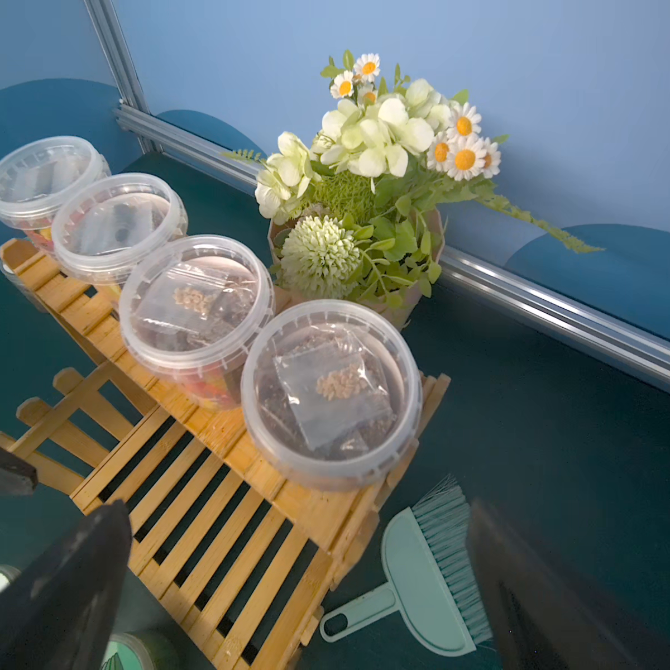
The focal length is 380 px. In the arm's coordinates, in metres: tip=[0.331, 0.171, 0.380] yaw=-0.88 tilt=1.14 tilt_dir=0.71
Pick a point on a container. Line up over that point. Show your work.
Container: at (198, 296)
Spot straight below the gripper: (309, 609)
Error right in the image ≈ -0.047 m
Error up in the image ≈ 0.096 m
Image right, in the arm's axes = (cos(yaw), sin(yaw)) = (cos(-0.88), sin(-0.88)) = (0.637, -0.771)
Image up, in the arm's axes = (-sin(yaw), cos(yaw)) = (0.771, 0.637)
Move = error right * image right + error up * image up = -0.047 * (0.637, -0.771) + 0.096 * (0.771, 0.637) = (0.044, 0.097) m
New position = tip + move = (0.331, 0.171) + (0.044, 0.097) = (0.375, 0.268) m
Length of the move = sqrt(0.044^2 + 0.097^2) = 0.107 m
Lined up before moving (within 0.02 m)? 0.107 >= 0.02, so no
